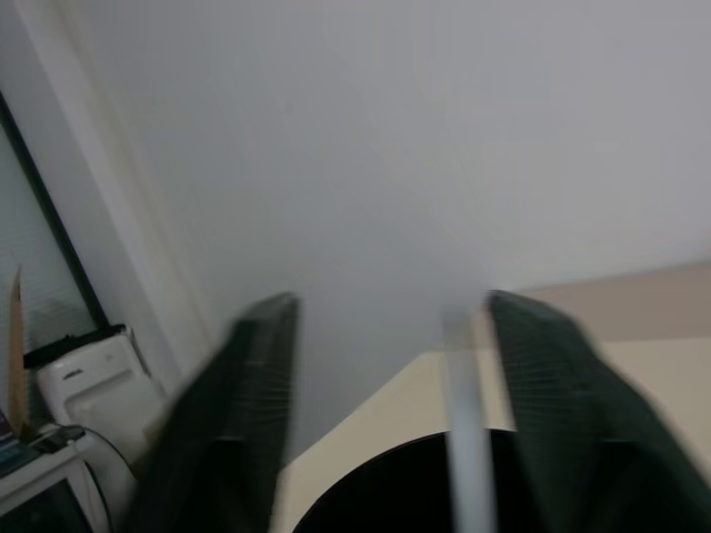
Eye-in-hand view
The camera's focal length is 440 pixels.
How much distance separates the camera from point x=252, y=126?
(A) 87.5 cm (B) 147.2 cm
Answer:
A
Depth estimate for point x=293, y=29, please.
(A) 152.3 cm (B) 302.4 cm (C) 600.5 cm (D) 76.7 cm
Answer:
D
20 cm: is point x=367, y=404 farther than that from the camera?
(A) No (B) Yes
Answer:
B
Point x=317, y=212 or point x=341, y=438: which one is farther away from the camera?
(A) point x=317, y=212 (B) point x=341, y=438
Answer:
A
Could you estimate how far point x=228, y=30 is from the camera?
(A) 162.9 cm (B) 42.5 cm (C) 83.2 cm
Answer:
C
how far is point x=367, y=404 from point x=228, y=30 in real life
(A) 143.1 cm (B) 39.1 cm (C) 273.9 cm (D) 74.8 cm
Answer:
D
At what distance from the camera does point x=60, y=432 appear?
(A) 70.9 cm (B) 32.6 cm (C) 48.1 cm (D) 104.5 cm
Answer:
D
